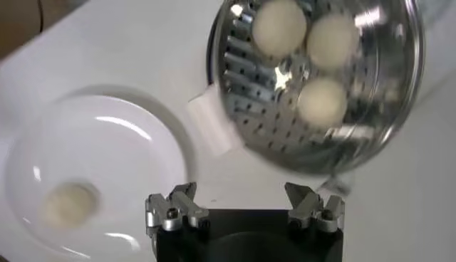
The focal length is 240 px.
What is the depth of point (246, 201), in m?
0.531
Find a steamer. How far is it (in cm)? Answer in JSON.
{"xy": [399, 100], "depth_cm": 33.7}
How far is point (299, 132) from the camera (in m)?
0.375
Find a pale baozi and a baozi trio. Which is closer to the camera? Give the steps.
Pale baozi: at (70, 203), depth ≈ 43.4 cm
Baozi trio: at (333, 41), depth ≈ 32.5 cm
Depths: 32.5 < 43.4
Answer: baozi trio
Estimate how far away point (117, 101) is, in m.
0.426
